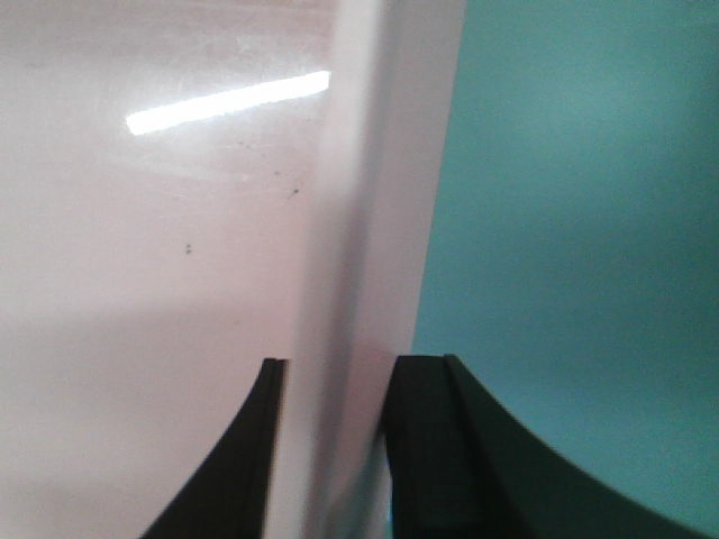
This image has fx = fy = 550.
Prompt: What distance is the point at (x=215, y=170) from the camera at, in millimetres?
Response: around 186 millimetres

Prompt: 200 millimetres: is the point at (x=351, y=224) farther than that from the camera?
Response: no

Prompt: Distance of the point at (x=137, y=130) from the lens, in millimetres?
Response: around 191 millimetres

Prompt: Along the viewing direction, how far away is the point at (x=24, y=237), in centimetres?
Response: around 20.0 centimetres

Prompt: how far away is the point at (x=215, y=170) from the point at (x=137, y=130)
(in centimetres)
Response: around 3.1 centimetres

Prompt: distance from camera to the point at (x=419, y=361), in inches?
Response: around 4.3 inches

